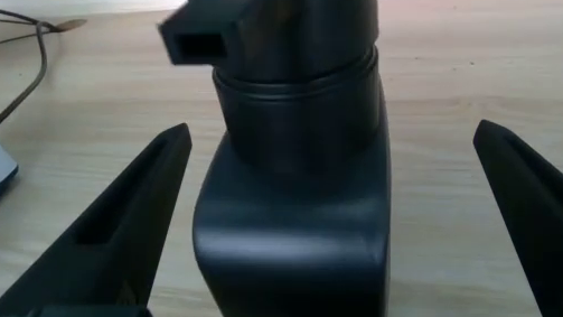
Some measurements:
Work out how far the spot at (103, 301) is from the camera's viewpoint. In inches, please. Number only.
2.8
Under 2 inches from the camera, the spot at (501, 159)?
nope
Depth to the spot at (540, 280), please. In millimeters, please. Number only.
85
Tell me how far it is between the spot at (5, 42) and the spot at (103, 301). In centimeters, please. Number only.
56.3
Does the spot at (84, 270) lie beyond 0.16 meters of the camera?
nope
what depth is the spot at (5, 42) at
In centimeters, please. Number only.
49.7
